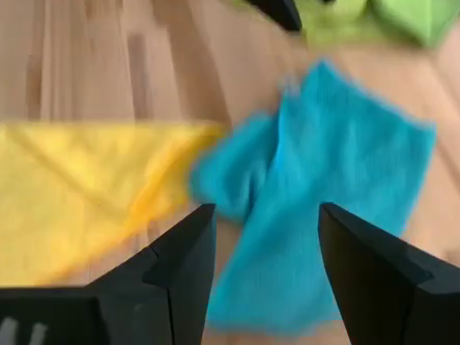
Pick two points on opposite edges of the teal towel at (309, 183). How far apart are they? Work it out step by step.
Actual size ≈ 24.3 cm
Edge pixels: (208, 324), (371, 98)
Size in the image = √((371 - 208)² + (324 - 98)²) = 279 px
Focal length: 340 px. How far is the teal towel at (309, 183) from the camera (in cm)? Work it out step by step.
Distance = focal length · actual size / size in the image = 340 · 24.3 / 279 = 29.6 cm
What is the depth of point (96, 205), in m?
0.275
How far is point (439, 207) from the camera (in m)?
0.281
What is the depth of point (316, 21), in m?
0.373
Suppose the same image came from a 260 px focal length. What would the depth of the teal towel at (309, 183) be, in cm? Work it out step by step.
Distance = focal length · actual size / size in the image = 260 · 24.3 / 279 = 22.6 cm
